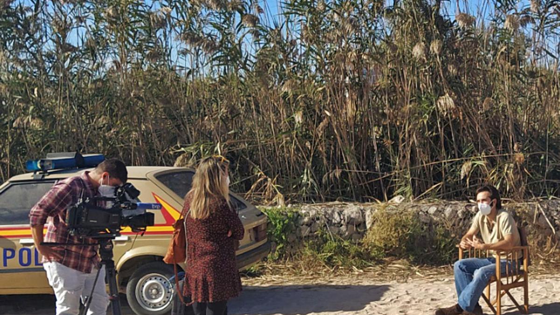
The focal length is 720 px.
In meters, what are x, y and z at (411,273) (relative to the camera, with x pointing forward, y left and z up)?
(8.63, -1.59, -1.39)

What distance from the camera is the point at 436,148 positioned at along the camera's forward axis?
10.2m

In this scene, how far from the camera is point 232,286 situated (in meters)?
5.11

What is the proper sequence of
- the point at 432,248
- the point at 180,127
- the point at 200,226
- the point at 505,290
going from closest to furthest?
the point at 200,226 < the point at 505,290 < the point at 432,248 < the point at 180,127

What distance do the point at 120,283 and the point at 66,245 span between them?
1.92 m

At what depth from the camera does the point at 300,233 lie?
918 cm

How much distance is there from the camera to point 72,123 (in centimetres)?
1074

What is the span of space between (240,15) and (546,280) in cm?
549

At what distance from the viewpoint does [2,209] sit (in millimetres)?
6879

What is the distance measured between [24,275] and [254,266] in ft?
10.2

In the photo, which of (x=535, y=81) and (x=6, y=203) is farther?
(x=535, y=81)

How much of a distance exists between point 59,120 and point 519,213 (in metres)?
6.68

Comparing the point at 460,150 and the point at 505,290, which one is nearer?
the point at 505,290

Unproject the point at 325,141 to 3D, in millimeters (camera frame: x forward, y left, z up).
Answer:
(10125, -649, 224)

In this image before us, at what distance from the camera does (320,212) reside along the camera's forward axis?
9.24 metres

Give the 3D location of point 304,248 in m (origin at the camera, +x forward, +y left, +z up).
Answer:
(9.11, -0.31, -1.16)

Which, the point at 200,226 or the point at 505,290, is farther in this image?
the point at 505,290

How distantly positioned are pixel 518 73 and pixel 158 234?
5.95 m

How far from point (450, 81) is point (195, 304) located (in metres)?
6.11

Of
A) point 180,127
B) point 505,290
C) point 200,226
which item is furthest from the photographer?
point 180,127

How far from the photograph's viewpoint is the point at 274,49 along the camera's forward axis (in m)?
10.3

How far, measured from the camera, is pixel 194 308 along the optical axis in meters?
5.17

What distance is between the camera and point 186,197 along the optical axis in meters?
5.24
